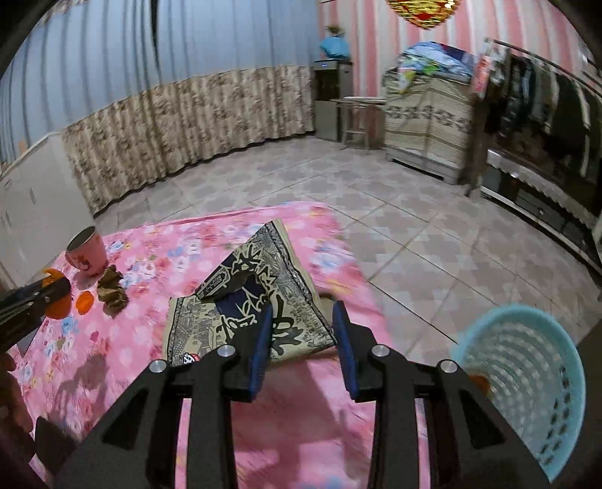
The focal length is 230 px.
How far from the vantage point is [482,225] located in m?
1.14

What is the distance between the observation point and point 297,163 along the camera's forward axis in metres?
1.96

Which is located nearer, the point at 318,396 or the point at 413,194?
the point at 318,396

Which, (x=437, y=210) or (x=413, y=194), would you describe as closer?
(x=437, y=210)

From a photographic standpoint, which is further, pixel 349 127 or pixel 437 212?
pixel 349 127

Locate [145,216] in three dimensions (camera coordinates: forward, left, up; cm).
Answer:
(143.0, 116.4, 22.6)

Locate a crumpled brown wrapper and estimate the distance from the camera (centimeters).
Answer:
(112, 288), 24.9 centimeters

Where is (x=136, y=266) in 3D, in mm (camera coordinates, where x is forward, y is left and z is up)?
(312, 274, -32)

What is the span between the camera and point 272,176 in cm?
173.7

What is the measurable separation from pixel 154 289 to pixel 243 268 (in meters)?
0.22

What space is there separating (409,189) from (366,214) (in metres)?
0.53

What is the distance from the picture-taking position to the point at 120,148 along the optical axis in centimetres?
150.3

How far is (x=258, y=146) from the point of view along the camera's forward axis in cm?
249.6

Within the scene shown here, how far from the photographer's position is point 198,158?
214.4 centimetres

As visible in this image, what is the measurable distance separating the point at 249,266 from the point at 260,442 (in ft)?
0.48

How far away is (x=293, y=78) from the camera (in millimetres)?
2206

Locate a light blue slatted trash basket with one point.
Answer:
(527,380)

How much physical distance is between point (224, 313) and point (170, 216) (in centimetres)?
153.0

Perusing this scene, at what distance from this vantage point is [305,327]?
0.383 ft
